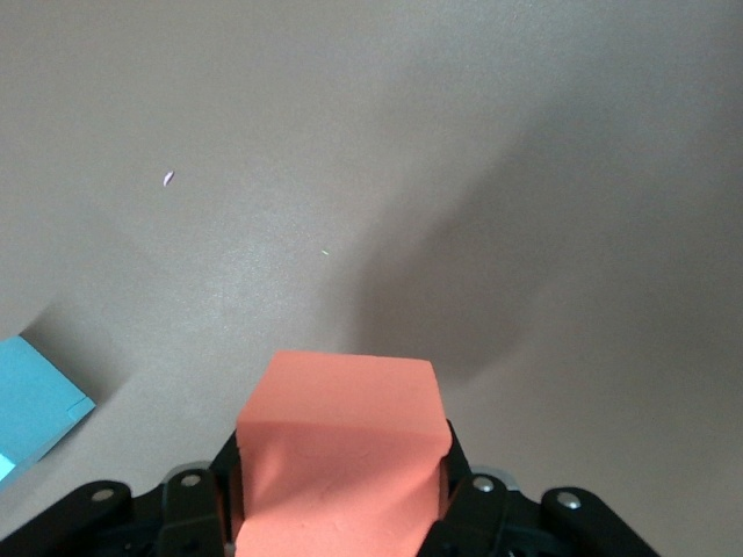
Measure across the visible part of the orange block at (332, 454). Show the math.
True span ≈ 5.6 cm
Endpoints: (240, 454), (443, 455)
Span in the image = √((443 − 240)² + (455 − 454)²) = 203 px
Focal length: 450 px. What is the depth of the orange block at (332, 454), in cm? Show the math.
Depth = focal length × true span / span in the image = 450 × 5.6 / 203 = 12.4 cm
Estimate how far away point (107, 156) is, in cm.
23.5
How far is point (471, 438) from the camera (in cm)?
26.4
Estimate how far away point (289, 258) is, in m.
0.245
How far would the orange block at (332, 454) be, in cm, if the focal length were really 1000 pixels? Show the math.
Depth = focal length × true span / span in the image = 1000 × 5.6 / 203 = 27.6 cm
